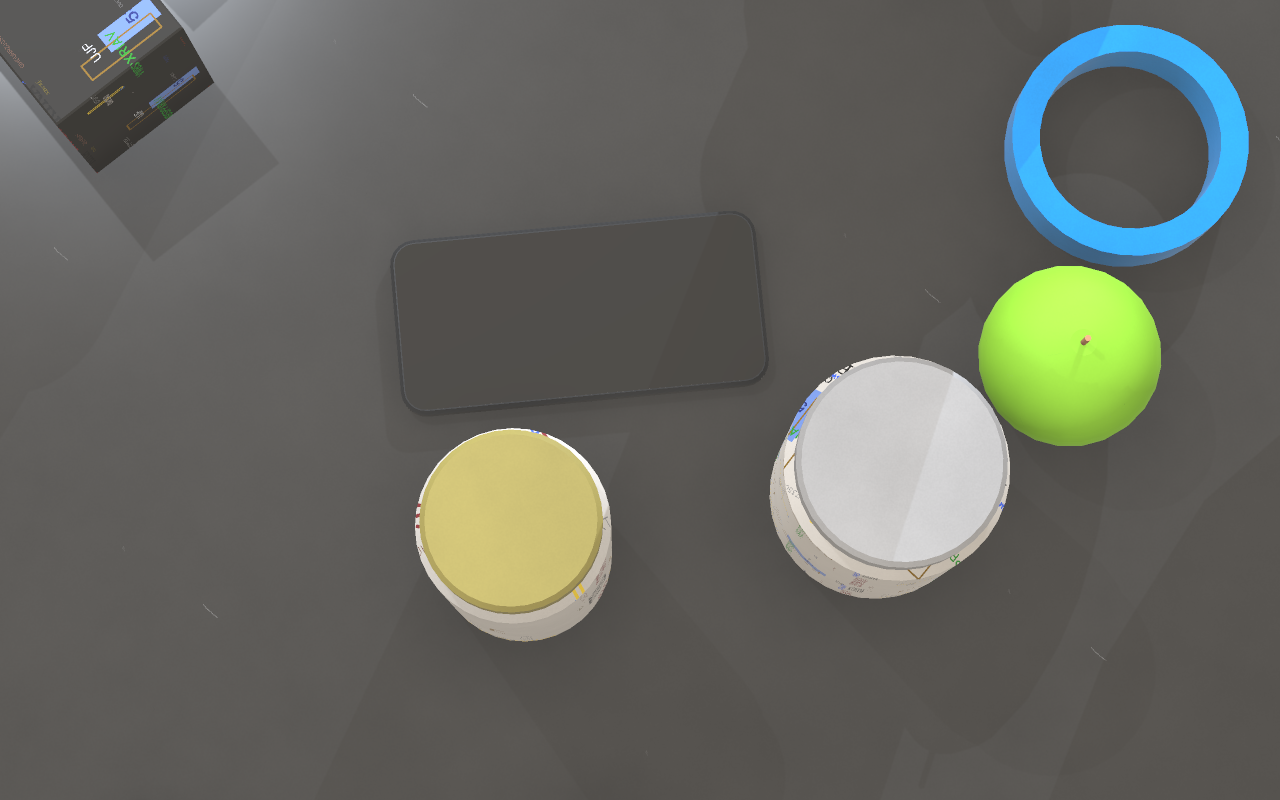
distance from camera to the jar at column 889, row 477? I need it in centimetres. Answer: 100.0
Estimate, in the real 3D scene, the distance from the jar at column 889, row 477 to the spot at pixel column 368, row 482. I need it in centimetres. Answer: 24.0
Q: distance between the spot at pixel column 1225, row 129 and the spot at pixel column 596, row 231? I need it in centimetres. Answer: 26.7
How much distance lies between the spot at pixel column 647, row 605 and the spot at pixel column 523, row 193, point to point? I need it in centimetres. Answer: 18.3
